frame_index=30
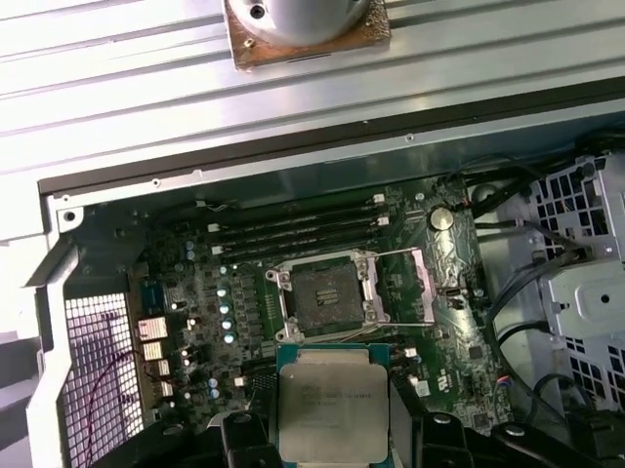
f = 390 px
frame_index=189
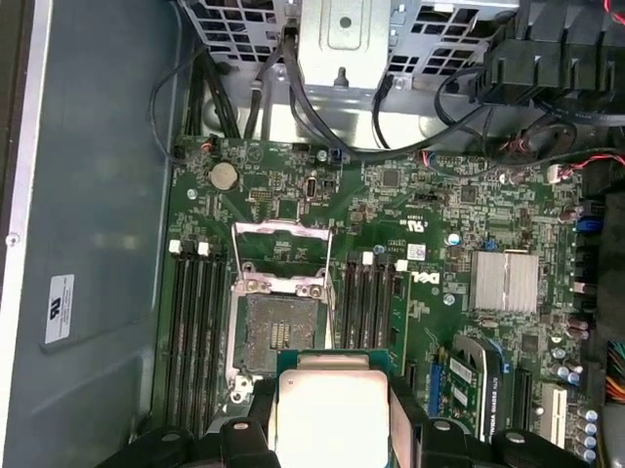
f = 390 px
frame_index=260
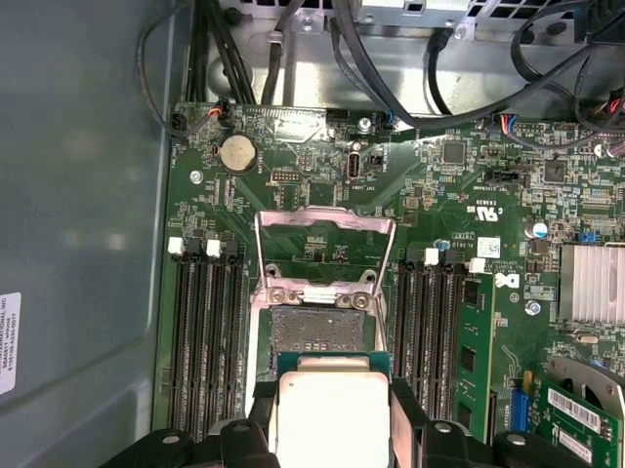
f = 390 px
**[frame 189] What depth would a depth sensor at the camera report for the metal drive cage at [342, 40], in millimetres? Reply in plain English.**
Maybe 208 millimetres.

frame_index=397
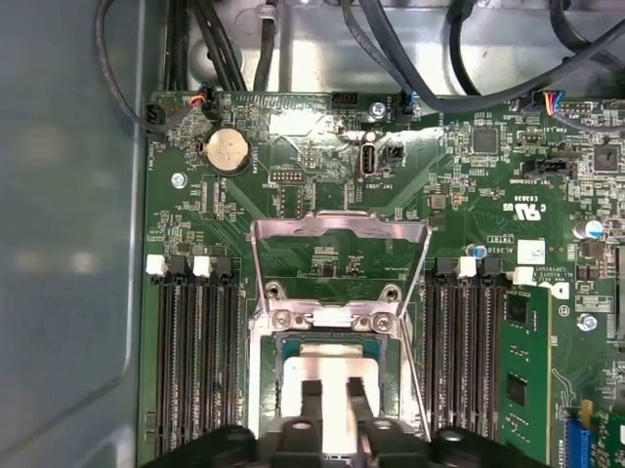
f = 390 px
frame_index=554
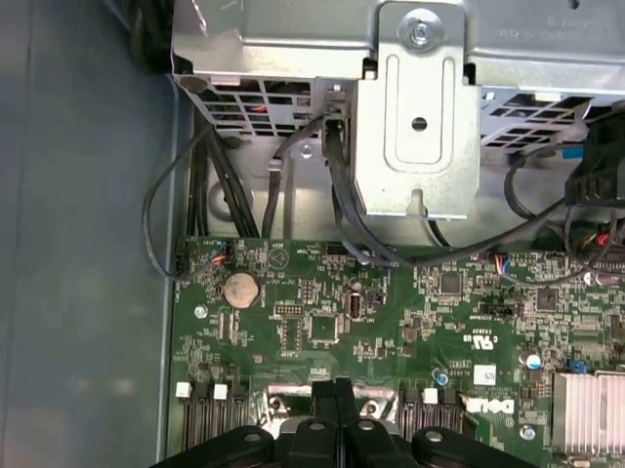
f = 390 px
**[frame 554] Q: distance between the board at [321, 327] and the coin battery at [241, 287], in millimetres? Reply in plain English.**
approx 52 millimetres

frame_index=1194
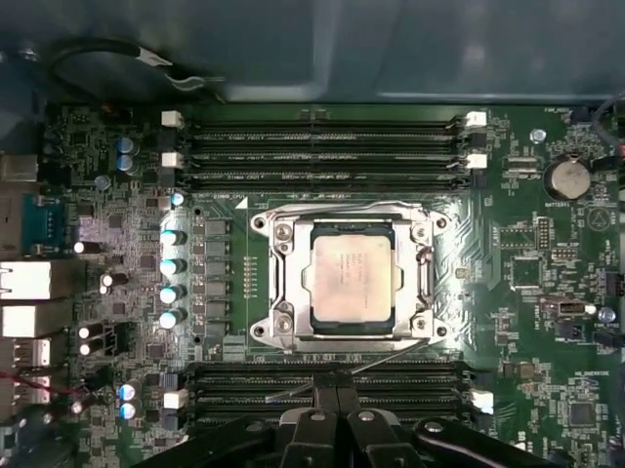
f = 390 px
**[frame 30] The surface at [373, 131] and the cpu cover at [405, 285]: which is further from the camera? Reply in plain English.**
I'd go with the cpu cover at [405, 285].

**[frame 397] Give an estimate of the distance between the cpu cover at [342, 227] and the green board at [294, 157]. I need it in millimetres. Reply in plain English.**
approx 41 millimetres

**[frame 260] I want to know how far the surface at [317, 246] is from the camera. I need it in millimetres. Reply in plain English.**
Somewhere near 220 millimetres.

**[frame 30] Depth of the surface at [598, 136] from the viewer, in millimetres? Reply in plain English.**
That's 285 millimetres.

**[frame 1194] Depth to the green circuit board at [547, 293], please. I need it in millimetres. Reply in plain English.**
Depth: 201 millimetres.

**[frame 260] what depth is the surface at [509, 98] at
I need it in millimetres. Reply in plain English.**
Its depth is about 210 millimetres.

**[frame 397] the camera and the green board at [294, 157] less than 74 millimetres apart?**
No.

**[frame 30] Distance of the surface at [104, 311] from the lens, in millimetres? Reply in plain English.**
283 millimetres or so.

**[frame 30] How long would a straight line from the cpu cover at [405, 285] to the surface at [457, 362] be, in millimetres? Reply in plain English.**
My estimate is 82 millimetres.

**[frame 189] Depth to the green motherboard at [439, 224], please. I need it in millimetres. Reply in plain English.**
285 millimetres, roughly.

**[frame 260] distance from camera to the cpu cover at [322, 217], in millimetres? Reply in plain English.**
That's 212 millimetres.

